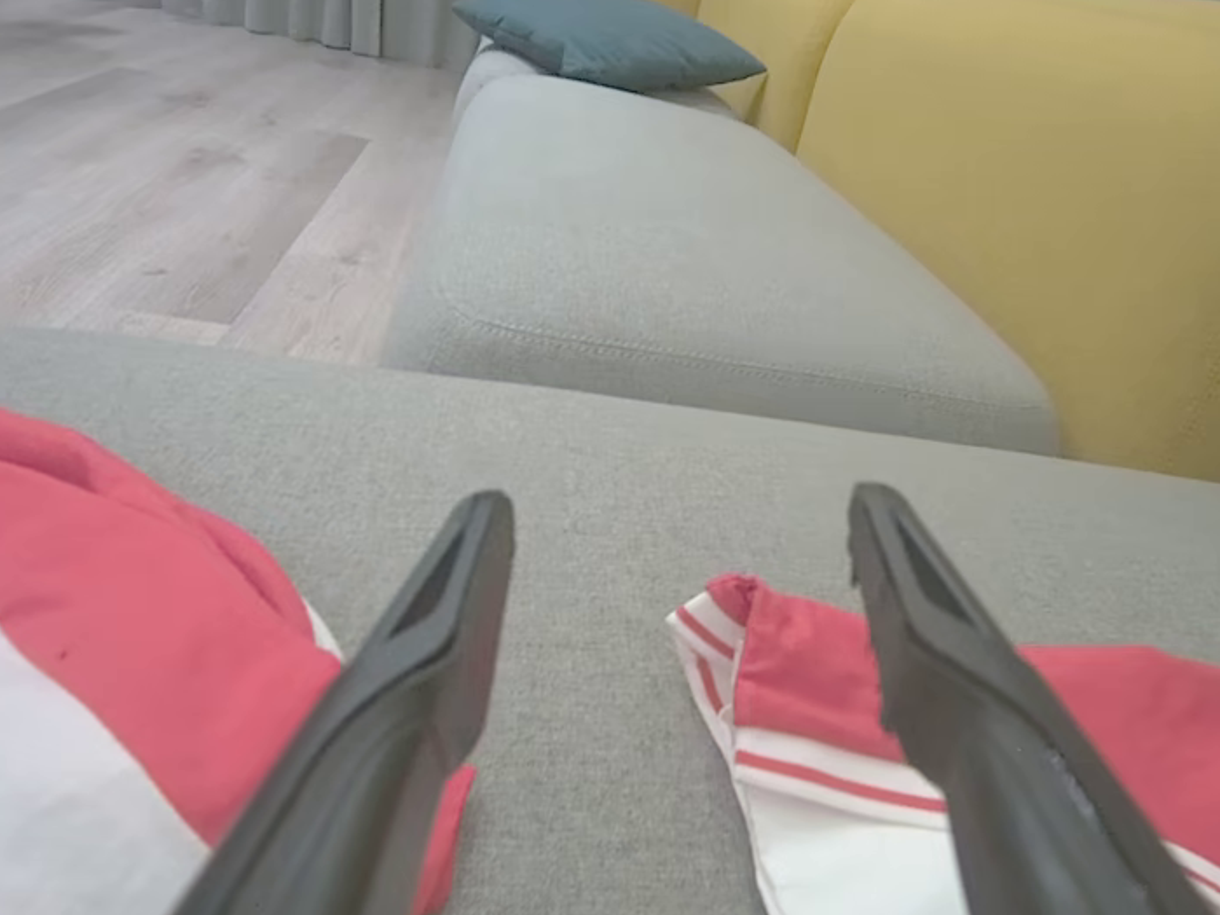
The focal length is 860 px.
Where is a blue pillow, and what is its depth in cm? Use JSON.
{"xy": [610, 39], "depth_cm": 157.1}
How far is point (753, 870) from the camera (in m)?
0.220
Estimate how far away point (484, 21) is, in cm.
168.5
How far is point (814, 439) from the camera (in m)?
0.460
